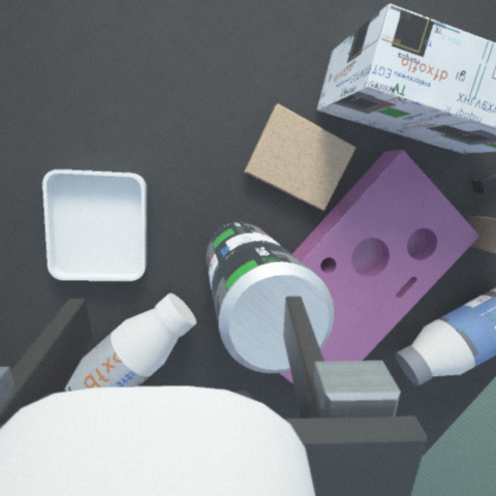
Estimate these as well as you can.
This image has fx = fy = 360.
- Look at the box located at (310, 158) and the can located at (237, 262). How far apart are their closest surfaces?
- About 33 mm.
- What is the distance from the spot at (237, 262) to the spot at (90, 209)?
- About 143 mm.
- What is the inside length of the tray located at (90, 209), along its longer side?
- About 74 mm.
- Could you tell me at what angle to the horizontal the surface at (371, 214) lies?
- About 0°.
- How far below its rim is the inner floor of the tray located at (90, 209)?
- About 10 mm.
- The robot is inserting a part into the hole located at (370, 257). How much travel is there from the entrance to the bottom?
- About 10 mm.
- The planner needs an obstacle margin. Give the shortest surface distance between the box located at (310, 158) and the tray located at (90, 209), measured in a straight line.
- About 74 mm.
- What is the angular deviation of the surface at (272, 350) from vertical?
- About 90°.
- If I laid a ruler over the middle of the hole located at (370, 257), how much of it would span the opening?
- About 31 mm.
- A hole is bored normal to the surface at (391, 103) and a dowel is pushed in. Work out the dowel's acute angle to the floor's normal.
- About 90°.
